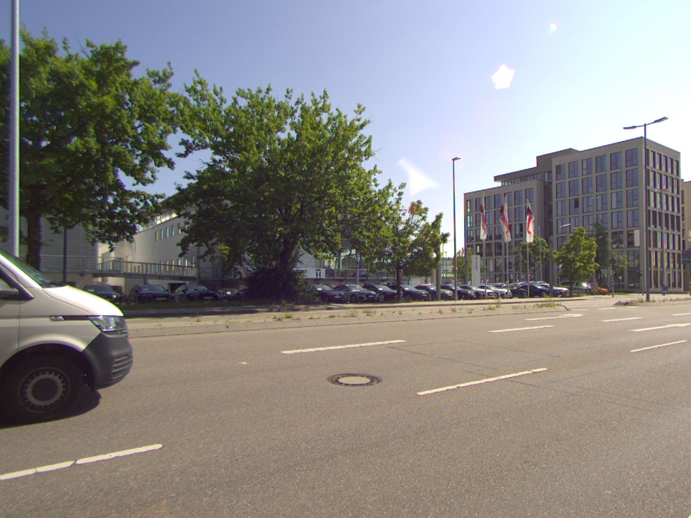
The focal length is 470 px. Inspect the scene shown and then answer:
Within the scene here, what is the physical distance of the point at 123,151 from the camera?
17448 millimetres

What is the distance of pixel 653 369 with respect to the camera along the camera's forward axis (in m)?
7.16

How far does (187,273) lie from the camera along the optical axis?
46328 mm

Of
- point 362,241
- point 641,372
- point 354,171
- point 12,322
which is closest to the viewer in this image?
point 12,322

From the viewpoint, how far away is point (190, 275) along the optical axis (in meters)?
46.5

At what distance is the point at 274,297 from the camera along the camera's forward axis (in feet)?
88.7

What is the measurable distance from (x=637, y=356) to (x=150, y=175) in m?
20.6

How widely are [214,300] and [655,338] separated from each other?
1991cm

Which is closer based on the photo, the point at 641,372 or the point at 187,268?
the point at 641,372

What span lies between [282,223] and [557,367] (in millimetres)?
20505

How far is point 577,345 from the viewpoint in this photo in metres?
9.28

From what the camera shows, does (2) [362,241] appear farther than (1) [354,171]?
Yes

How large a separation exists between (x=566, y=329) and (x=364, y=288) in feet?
72.7

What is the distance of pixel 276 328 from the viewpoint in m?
11.2

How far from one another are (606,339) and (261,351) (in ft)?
24.7

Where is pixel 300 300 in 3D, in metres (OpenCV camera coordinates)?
(-2.55, 2.29, 26.76)

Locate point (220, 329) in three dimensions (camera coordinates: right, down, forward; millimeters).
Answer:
(-2930, 1596, 11027)

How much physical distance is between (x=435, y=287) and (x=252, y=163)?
18944mm

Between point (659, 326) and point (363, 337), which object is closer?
point (363, 337)

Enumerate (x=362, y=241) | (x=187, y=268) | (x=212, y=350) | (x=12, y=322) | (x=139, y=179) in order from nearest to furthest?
(x=12, y=322) < (x=212, y=350) < (x=139, y=179) < (x=362, y=241) < (x=187, y=268)

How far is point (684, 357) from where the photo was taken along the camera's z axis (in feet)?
26.5

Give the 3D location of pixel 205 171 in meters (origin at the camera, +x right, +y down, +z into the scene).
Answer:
(-7.35, -4.38, 24.96)

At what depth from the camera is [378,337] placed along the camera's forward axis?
1030cm
